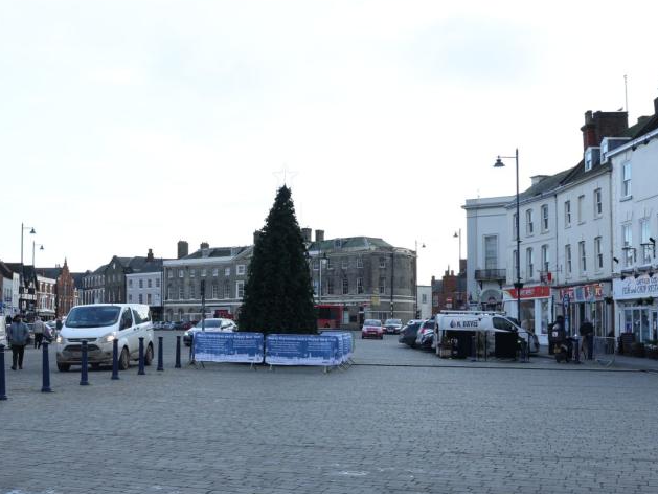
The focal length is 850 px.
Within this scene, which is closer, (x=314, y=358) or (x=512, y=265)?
(x=314, y=358)

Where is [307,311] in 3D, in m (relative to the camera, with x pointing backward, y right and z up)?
(-31.40, -0.83, -2.38)

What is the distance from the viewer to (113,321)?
2544 centimetres

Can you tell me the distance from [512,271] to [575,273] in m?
13.6

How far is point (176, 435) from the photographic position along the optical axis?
1121 centimetres

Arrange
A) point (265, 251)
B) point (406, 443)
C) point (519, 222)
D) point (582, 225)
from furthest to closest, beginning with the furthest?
1. point (519, 222)
2. point (582, 225)
3. point (265, 251)
4. point (406, 443)

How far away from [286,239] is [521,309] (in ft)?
102

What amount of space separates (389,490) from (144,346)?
19574 mm

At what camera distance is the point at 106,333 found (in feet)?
81.4

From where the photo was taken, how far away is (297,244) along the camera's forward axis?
3203 centimetres

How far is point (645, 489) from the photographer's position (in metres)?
8.20

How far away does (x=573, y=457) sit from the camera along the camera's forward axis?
10.0m

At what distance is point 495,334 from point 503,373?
927 centimetres

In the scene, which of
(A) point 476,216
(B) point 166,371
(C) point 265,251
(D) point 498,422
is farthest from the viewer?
(A) point 476,216

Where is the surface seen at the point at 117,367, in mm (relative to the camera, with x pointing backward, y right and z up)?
(-22352, -5670, -3242)

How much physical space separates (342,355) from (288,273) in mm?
3645

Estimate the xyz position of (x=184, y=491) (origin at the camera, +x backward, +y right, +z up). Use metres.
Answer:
(-7.57, -1.31, -2.23)

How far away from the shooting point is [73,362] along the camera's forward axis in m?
24.5

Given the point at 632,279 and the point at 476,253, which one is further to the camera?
the point at 476,253

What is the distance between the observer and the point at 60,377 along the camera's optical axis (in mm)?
22512

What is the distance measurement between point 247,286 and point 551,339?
13.1 metres

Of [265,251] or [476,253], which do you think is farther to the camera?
[476,253]

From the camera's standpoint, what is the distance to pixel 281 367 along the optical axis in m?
28.3
